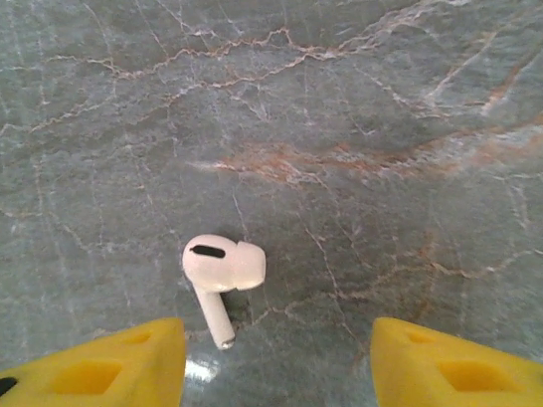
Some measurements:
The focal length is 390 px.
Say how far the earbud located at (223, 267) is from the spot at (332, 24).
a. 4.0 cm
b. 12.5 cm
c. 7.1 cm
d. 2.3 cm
c
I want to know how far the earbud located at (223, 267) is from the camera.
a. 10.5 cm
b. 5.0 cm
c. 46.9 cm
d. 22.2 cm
a
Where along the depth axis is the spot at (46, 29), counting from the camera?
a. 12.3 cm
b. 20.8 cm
a
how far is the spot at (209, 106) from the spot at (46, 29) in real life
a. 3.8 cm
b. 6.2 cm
b
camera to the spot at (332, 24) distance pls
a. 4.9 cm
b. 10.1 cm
b
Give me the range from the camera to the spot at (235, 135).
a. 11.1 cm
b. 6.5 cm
a
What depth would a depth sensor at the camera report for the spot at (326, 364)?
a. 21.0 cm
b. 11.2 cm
b
